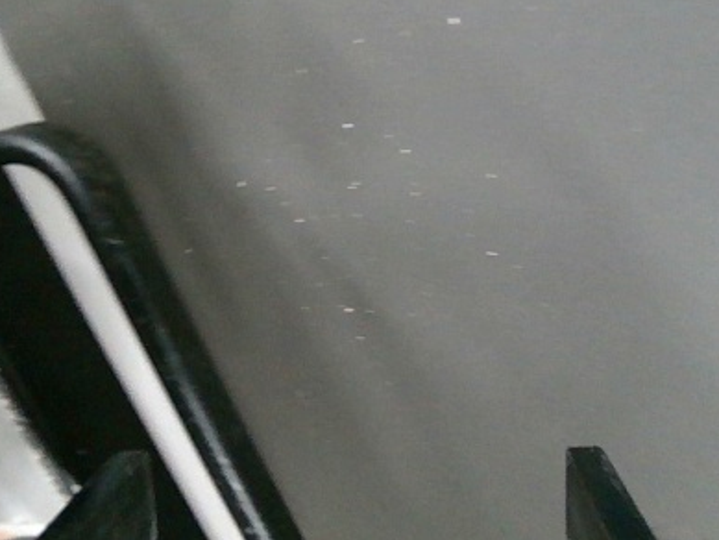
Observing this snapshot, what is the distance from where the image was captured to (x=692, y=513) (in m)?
0.33

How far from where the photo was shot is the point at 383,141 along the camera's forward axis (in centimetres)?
29.1

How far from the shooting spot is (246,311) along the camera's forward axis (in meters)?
0.33

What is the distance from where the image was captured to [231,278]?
32.8cm

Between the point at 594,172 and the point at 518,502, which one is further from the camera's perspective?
the point at 518,502

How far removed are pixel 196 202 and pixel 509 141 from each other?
137 millimetres

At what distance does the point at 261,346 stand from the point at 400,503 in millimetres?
103

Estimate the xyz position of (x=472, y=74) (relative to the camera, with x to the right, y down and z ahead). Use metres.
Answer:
(0.044, -0.076, 0.274)

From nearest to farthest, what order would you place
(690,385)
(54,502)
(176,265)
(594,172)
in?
(54,502) < (594,172) < (690,385) < (176,265)

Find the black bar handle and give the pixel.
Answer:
[117,274]

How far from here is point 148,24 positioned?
293 mm

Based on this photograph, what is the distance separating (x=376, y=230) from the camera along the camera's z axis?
30.6 cm

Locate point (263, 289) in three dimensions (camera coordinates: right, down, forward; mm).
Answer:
(-43, 8, 327)

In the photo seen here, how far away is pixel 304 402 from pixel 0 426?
0.14 meters

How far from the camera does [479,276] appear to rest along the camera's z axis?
305mm

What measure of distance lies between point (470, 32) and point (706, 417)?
195mm

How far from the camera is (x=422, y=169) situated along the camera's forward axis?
0.29 meters

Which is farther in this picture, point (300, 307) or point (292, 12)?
point (300, 307)
